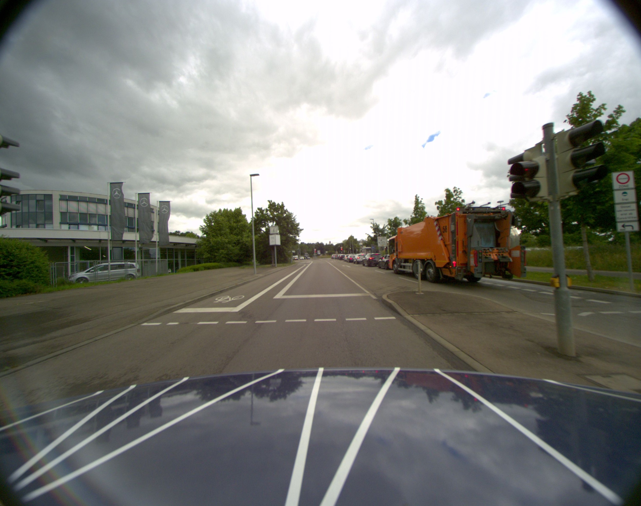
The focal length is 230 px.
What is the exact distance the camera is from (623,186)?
7.56 metres

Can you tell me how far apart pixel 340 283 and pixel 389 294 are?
13.8 ft

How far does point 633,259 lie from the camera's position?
12.2 meters

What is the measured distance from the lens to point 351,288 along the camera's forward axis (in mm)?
10937

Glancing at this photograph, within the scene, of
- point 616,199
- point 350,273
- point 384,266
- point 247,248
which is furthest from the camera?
point 247,248

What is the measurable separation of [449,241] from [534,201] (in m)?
7.23

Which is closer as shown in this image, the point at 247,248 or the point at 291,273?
the point at 291,273

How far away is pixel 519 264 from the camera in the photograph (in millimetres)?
8439

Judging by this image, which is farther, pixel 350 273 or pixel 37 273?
pixel 350 273

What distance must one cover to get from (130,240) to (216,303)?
2896cm

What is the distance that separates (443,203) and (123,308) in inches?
821

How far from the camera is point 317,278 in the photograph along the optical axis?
16270 mm

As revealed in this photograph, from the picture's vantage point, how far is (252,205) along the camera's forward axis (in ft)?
59.1

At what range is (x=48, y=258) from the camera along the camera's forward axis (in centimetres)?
1303

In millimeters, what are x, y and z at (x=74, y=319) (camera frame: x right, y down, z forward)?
(-6969, 1807, 6342)

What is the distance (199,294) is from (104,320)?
3671 mm

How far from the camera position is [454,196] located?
56.7 feet

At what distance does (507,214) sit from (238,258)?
39439mm

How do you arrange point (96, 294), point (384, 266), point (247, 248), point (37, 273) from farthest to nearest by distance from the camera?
1. point (247, 248)
2. point (384, 266)
3. point (37, 273)
4. point (96, 294)

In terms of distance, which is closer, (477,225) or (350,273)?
(477,225)

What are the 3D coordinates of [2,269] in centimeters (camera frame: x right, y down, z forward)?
(-1563, 69, 1100)

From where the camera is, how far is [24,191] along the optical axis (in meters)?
32.0

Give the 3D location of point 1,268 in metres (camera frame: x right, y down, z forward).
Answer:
(-15.56, 0.62, 10.94)
